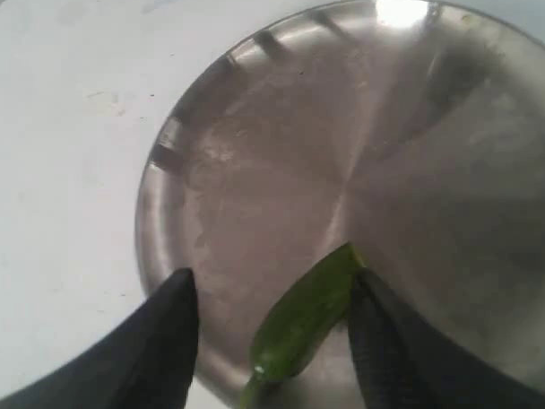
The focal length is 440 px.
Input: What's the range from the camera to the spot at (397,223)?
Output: Somewhere near 23.7 centimetres.
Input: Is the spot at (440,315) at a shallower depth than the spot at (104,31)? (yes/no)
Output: yes
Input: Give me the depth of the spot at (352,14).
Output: Looks like 30.0 centimetres.
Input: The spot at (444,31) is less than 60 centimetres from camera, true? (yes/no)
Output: yes
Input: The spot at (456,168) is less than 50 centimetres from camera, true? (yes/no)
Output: yes
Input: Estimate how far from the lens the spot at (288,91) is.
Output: Around 30.1 centimetres.
